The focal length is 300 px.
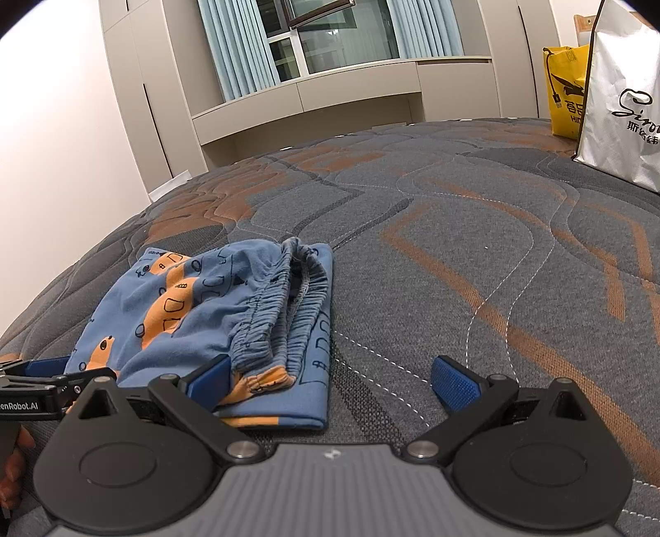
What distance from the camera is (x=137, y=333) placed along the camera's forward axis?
0.188m

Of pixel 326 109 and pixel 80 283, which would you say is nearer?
pixel 80 283

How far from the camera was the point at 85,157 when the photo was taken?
1.230m

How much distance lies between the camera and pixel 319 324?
17.8cm

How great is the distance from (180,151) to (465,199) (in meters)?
1.830

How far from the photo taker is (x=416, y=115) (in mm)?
1611

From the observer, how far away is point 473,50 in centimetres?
134.5

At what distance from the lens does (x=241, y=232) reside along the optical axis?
0.403 meters

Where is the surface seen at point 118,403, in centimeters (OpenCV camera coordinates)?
(-6.0, 3.2, 6.6)

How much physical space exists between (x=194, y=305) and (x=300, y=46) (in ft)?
7.567

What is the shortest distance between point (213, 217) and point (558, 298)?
0.523 meters

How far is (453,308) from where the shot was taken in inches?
7.29

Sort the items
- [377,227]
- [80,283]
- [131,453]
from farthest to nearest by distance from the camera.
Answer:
[80,283]
[377,227]
[131,453]

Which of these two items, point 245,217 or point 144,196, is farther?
point 144,196

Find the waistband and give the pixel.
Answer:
(288, 305)

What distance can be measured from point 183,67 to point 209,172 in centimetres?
95.1

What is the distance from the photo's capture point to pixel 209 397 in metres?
0.105

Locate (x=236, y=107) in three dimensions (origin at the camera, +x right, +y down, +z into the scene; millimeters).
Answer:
(-544, -1000, 1467)
